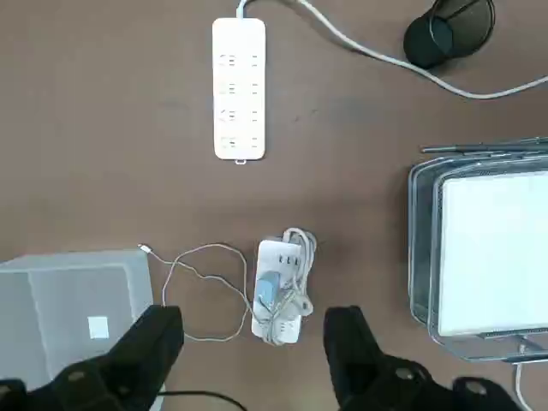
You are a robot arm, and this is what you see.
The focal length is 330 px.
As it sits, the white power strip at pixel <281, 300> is 83 mm tall.
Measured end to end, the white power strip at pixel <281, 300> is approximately 208 mm.
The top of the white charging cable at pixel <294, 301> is 68 mm above the table.
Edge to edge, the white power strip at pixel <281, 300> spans 83 mm.
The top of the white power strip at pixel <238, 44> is 22 mm above the table.
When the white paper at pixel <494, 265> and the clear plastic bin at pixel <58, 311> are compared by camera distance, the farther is the clear plastic bin.
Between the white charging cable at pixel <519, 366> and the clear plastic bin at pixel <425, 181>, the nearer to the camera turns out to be the clear plastic bin.
